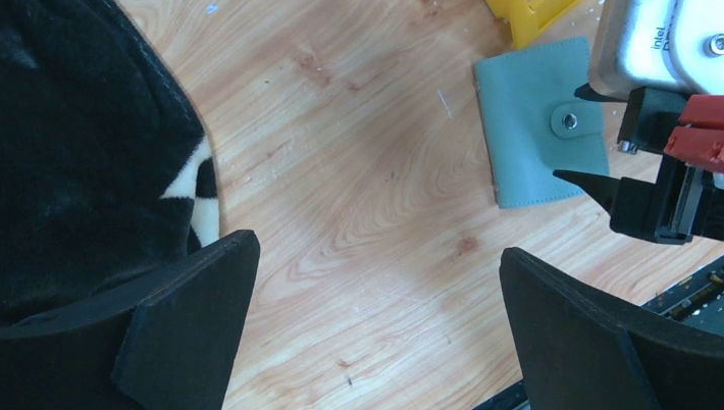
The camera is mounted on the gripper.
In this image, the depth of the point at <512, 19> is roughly 25.4 centimetres.
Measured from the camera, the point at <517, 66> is 28.0 centimetres away.
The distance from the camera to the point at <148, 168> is 26.2 centimetres.
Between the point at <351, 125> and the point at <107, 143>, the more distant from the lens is the point at <351, 125>.
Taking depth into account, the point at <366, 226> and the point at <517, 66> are 15.0 centimetres apart.
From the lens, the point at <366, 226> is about 32.3 centimetres away.
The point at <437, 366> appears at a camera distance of 33.9 centimetres.
